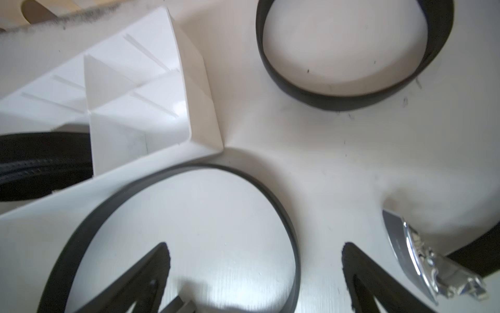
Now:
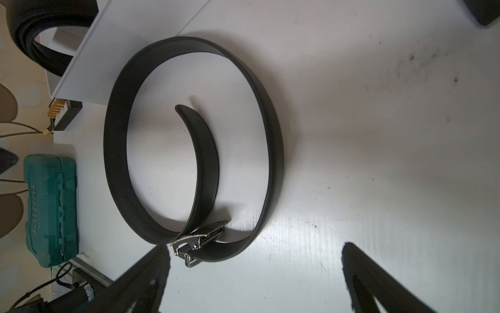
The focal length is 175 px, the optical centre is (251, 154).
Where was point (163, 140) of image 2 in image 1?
hidden
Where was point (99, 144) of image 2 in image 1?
[43, 255]
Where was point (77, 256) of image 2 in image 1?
out of view
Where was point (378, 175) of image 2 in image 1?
out of view
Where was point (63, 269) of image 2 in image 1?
out of view
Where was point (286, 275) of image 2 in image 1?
out of view
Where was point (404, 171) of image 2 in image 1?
out of view
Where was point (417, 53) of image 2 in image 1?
hidden
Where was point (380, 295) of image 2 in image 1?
on the gripper
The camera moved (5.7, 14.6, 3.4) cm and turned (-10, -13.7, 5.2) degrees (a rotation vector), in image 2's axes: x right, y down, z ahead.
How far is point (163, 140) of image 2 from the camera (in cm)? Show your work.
Same point in image 1: hidden, so can't triangulate
Depth by eye ≈ 26.4 cm
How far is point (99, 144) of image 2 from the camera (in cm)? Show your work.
Same point in image 1: (43, 255)
Lens distortion: small, but non-square pixels can throw off triangulation
Depth by eye ≈ 35.7 cm
